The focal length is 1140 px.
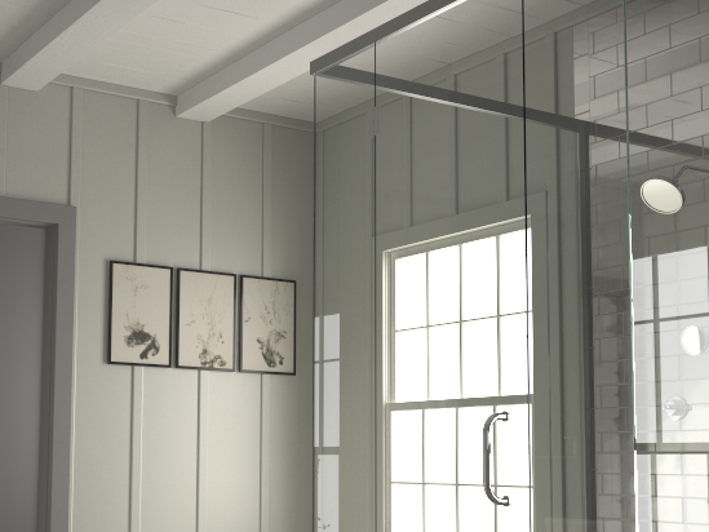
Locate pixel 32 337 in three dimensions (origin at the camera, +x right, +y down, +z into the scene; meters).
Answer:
(-1.75, 0.38, 6.07)

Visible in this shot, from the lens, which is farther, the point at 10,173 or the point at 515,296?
the point at 10,173

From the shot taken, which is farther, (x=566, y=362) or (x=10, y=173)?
(x=10, y=173)

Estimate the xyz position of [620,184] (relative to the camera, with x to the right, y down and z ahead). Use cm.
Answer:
(58, -18, 265)

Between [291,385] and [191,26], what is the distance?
6.00 ft

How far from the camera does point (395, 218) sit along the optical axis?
3.28m

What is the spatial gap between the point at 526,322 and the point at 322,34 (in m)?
1.92

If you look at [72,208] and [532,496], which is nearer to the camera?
[532,496]

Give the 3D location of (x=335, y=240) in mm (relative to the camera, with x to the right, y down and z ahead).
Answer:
(-61, -75, 3499)

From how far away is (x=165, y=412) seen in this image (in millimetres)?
5044

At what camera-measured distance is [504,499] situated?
9.19ft

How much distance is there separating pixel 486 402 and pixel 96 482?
8.00 ft

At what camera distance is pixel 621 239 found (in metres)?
2.63

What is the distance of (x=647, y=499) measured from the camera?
8.31 feet

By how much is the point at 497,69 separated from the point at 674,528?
120 cm

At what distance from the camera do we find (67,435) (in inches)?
186

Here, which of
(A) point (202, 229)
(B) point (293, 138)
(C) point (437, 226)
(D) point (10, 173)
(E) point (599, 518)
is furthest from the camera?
(B) point (293, 138)

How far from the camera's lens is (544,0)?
9.54 ft

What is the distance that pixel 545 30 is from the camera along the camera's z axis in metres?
2.89

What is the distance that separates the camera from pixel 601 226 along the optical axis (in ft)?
8.80

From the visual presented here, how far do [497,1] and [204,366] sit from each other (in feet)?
8.65

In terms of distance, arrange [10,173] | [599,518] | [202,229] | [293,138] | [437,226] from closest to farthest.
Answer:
[599,518] → [437,226] → [10,173] → [202,229] → [293,138]

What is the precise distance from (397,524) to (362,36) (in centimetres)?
144
